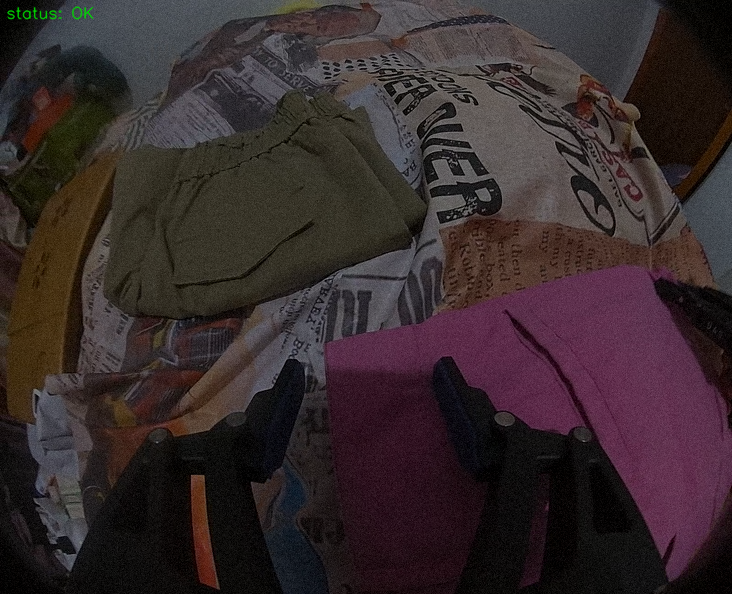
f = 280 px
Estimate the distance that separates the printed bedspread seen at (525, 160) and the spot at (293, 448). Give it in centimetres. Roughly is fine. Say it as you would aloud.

Twenty-three centimetres.

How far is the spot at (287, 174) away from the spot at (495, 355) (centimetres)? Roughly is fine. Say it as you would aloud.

Nineteen centimetres.

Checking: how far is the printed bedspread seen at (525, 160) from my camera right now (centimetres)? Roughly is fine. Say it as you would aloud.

Fifteen centimetres.

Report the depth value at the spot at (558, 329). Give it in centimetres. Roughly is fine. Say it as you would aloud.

Eleven centimetres.

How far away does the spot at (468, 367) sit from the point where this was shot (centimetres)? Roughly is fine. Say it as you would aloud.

Eleven centimetres.

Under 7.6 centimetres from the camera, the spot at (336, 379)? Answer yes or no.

No.

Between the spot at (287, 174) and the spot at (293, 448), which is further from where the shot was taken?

The spot at (287, 174).

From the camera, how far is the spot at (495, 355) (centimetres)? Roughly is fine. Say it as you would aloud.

Eleven centimetres.

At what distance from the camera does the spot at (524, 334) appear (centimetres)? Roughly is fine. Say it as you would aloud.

Eleven centimetres.

